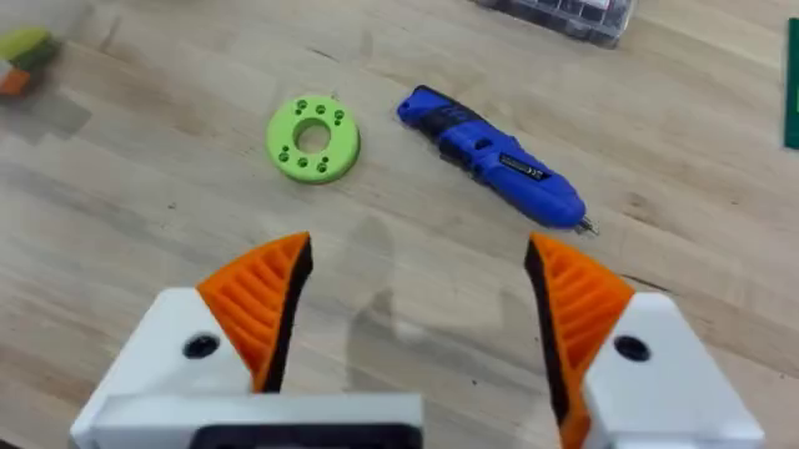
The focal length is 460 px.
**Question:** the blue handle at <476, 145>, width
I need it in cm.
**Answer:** roughly 5.3cm

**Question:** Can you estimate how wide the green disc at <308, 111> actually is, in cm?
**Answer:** roughly 9.1cm

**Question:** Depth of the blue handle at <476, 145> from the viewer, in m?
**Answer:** roughly 0.440m

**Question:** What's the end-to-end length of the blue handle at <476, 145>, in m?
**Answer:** roughly 0.204m

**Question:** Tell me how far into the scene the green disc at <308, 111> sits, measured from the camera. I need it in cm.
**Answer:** roughly 46.0cm

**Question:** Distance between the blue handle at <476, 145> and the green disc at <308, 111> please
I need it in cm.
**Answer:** roughly 17.0cm

